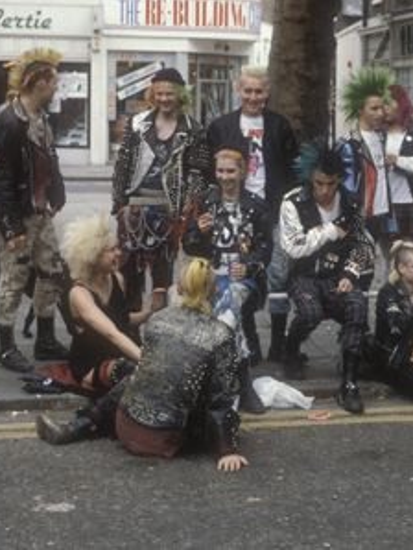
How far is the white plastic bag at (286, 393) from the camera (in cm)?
730.5
